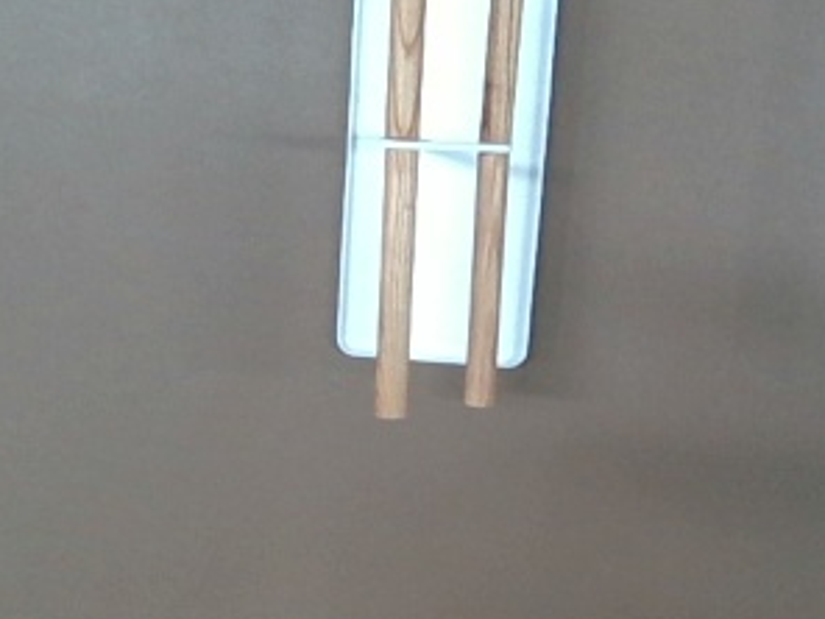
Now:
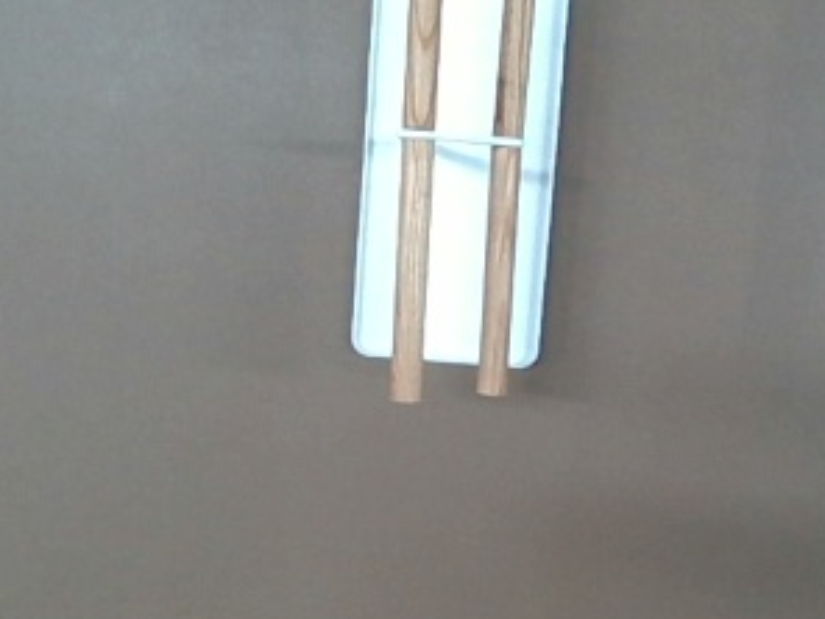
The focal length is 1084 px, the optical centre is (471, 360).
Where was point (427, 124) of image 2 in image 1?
[411, 133]
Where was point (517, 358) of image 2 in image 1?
[505, 359]
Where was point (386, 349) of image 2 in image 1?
[371, 354]
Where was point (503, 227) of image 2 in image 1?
[490, 235]
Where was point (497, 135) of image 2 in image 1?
[484, 141]
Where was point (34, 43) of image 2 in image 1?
[3, 33]
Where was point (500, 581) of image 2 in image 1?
[489, 579]
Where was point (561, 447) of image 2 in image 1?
[551, 446]
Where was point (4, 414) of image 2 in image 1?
out of view
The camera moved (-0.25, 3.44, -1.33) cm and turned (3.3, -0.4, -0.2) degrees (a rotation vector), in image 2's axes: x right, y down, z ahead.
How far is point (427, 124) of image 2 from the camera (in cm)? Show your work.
Same point in image 1: (411, 133)
Lens distortion: small
Without the rotation = (411, 133) rotated by (-3.3, 0.4, 0.2) degrees = (420, 197)
Disparity in y = 197 − 124 = 73 px
Pixels from centre = 197 − 360 = -163 px
Depth = (focal length × move down − pixels from centre × move ahead) ÷ disparity = (1084 × 3.44 − (-163) × (-1.33)) ÷ 73 = (3728.96 − 216.79) ÷ 73 = 3512.17 ÷ 73 = 48.1 cm
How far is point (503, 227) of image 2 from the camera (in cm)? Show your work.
Same point in image 1: (490, 235)
Lens distortion: small
Without the rotation = (490, 235) rotated by (-3.3, 0.4, 0.2) degrees = (498, 298)
Disparity in y = 298 − 227 = 71 px
Pixels from centre = 298 − 360 = -62 px
Depth = (focal length × move down − pixels from centre × move ahead) ÷ disparity = (1084 × 3.44 − (-62) × (-1.33)) ÷ 71 = (3728.96 − 82.46) ÷ 71 = 3646.5 ÷ 71 = 51.4 cm
